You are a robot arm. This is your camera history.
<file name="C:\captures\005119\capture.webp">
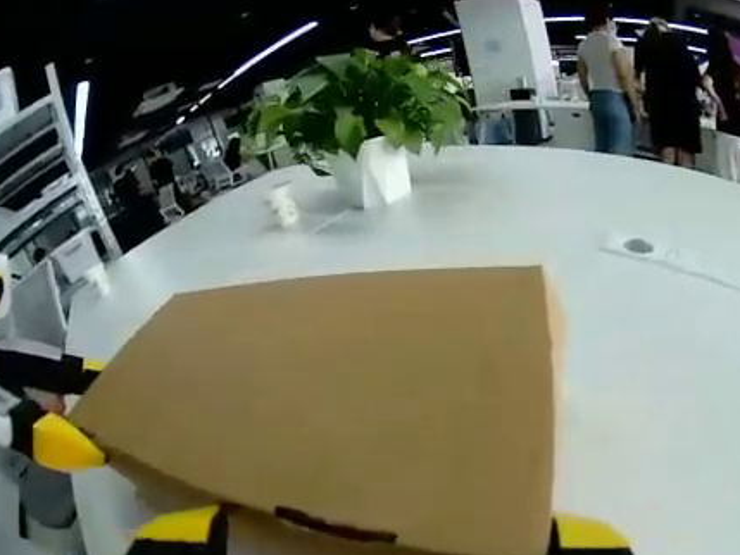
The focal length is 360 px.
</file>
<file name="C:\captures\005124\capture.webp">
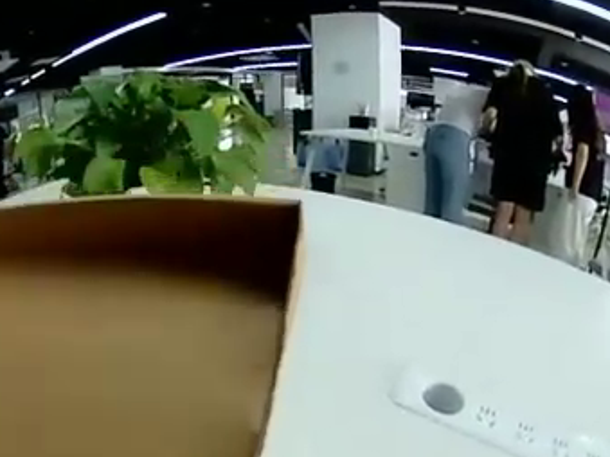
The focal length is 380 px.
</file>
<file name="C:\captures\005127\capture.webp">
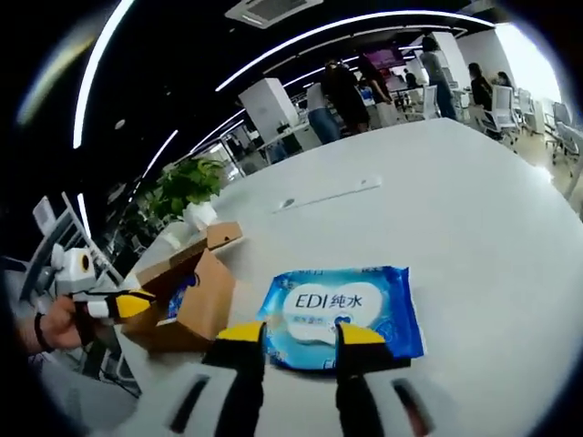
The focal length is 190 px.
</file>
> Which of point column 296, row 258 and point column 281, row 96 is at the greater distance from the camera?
point column 281, row 96
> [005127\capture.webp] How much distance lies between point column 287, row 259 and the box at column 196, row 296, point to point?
0.170 metres
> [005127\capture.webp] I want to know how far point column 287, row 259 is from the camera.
0.343 metres
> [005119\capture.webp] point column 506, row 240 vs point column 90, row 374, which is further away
point column 506, row 240
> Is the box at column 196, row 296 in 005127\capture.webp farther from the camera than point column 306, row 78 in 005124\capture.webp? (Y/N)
N
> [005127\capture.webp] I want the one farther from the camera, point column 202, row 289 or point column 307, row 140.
point column 307, row 140
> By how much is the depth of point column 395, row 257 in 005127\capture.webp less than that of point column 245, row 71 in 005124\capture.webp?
5.795 metres
